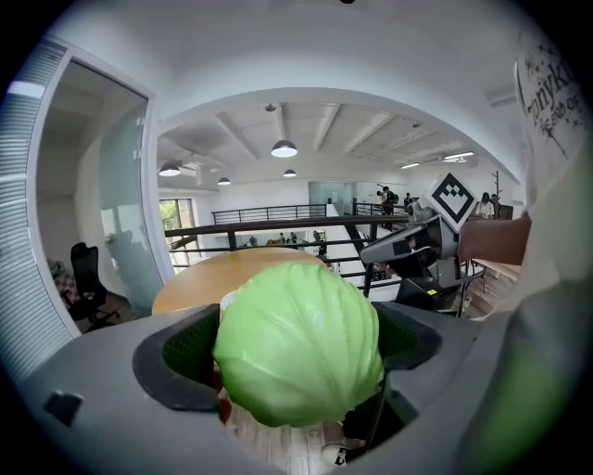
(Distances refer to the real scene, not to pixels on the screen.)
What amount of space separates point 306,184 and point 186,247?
618.3 cm

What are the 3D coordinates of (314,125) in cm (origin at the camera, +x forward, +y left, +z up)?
(398.6, -64.7, 375.0)

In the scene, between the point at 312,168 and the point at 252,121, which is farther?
the point at 312,168

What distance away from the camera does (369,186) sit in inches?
261.15

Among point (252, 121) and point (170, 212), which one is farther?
point (170, 212)

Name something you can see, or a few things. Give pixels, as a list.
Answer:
- round green cabbage (298,343)

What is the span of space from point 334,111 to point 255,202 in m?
5.051

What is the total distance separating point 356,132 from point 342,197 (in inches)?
123.30

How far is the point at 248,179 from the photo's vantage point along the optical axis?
20.560ft

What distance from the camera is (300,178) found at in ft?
20.978

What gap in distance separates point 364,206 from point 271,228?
6438mm

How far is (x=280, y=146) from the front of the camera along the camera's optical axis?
2.354 meters

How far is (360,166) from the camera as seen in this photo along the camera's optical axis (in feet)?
20.631

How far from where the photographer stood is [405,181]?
21.079 feet

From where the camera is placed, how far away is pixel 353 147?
506.9cm

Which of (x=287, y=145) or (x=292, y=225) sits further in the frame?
(x=287, y=145)

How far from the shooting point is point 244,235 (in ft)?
22.570

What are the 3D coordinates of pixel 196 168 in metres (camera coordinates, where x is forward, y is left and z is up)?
(3.510, 3.008, 2.084)
